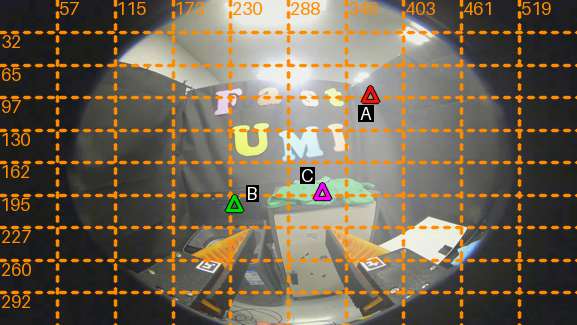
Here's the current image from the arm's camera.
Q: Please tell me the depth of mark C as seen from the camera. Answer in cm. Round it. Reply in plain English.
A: In this image, the depth of mark C is roughly 53 centimeters.
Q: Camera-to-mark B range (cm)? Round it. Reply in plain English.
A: Mark B sits 69 centimeters from the camera.
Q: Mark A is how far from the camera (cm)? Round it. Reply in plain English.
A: In camera coordinates, mark A has a depth of 114 centimeters.
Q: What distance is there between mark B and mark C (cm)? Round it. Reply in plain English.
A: Measured point to point, mark B and mark C are 45 centimeters apart.
